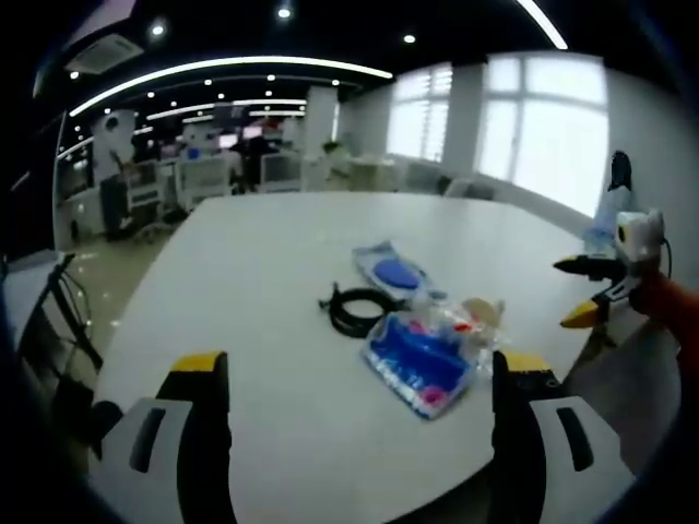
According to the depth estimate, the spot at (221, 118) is 2.28 m from the camera.
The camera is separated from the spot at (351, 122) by 5.73 m.
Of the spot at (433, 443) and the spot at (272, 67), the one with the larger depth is the spot at (272, 67).
